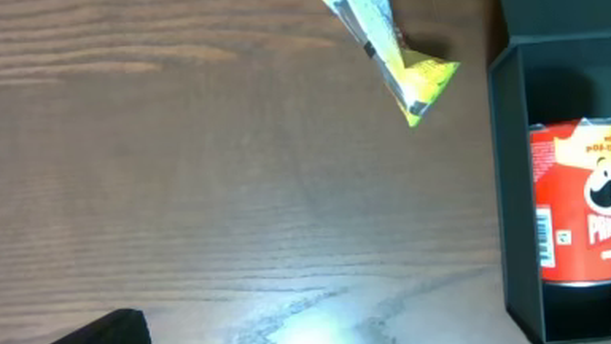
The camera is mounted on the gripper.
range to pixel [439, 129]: 375 mm
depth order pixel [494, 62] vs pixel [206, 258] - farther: pixel [206, 258]
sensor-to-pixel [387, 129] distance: 382 mm
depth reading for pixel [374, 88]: 383 mm
